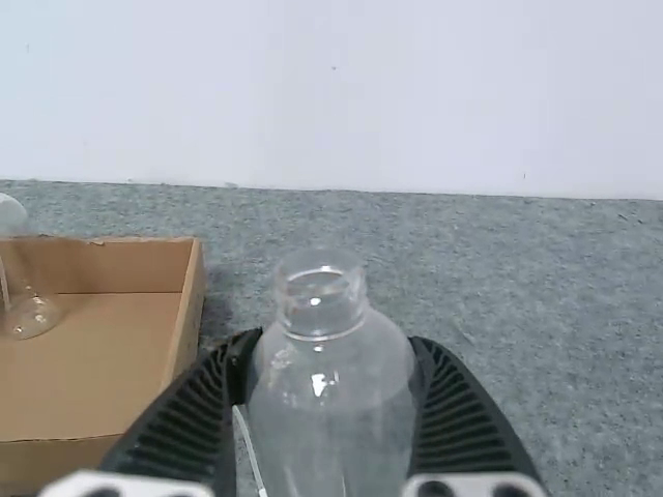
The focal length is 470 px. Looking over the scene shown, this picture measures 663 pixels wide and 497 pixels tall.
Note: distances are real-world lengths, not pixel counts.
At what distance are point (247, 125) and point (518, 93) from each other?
0.245 metres

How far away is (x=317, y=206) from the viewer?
42.7 centimetres

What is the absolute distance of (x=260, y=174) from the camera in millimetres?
464

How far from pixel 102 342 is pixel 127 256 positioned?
0.058m

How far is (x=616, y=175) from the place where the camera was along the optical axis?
0.459 m

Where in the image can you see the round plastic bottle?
[328,387]

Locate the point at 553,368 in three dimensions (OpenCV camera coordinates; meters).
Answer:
(0.144, 0.077, 0.300)

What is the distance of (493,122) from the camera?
1.411 feet

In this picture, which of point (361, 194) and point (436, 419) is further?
point (361, 194)

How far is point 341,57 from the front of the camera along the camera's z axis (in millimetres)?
400

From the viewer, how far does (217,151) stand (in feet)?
1.481

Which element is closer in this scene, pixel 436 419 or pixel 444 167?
pixel 436 419

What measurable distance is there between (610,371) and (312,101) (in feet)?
1.020

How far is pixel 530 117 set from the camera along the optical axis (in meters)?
0.427

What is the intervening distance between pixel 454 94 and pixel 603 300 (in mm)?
209

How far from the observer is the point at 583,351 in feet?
1.019

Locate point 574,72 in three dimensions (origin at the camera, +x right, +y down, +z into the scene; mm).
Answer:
(212, -150, 404)

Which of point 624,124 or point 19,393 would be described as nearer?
point 19,393
